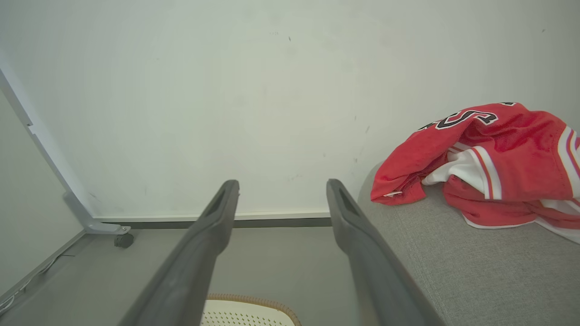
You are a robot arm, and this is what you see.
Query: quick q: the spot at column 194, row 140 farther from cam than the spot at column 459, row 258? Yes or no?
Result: Yes
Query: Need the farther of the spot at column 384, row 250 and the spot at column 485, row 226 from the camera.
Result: The spot at column 485, row 226
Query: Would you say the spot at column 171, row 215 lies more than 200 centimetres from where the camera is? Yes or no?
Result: No
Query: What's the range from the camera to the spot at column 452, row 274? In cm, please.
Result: About 23.4 centimetres
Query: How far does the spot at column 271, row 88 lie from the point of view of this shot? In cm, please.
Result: About 56.3 centimetres
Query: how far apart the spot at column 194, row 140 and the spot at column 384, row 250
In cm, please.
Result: About 69.1 centimetres
